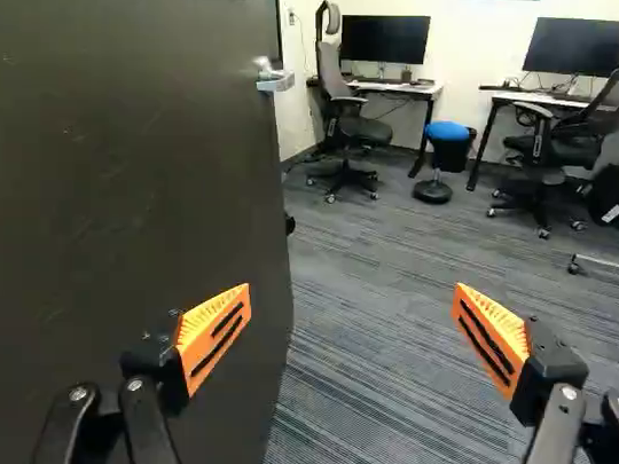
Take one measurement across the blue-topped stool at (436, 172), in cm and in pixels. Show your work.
Actual size: about 62.7 cm
Edges: (426, 202), (454, 122)
Size in pixels = sqrt((454 - 426)^2 + (202 - 122)^2) = 85 px
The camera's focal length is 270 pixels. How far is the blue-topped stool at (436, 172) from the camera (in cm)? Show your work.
Depth = focal length * actual size / size in pixels = 270 * 62.7 / 85 = 199.2 cm
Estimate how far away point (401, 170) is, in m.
2.822
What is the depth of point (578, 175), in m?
2.523
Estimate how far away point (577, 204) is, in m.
2.355
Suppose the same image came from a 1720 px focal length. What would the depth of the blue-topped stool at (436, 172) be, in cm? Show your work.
Depth = focal length * actual size / size in pixels = 1720 * 62.7 / 85 = 1268.8 cm
